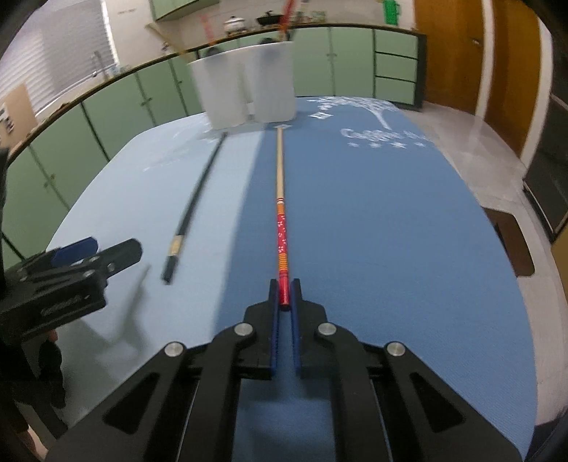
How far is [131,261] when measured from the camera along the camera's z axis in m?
0.132

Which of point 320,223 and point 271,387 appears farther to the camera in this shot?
point 320,223

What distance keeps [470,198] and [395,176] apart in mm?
84

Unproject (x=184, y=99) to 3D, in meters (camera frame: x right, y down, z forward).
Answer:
(-0.918, -1.212, 1.650)

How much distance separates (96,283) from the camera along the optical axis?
0.256 ft

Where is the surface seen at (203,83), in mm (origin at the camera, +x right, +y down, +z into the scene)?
(-117, -215, 258)

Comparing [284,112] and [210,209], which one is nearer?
[210,209]

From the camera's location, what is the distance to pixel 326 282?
13.2 cm

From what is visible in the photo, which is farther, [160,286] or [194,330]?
[160,286]

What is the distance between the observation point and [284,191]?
0.193m

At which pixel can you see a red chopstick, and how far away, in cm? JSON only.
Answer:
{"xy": [282, 212], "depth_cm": 17.1}

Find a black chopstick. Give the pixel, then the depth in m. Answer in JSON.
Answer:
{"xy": [196, 198], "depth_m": 0.205}

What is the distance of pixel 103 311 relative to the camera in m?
0.132

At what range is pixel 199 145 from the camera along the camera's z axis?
0.290 metres

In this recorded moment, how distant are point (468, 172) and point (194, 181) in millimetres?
1453

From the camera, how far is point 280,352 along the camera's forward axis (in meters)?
0.106

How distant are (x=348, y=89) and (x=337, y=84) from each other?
108 millimetres

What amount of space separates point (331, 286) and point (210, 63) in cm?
31.0

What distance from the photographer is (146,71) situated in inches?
44.03
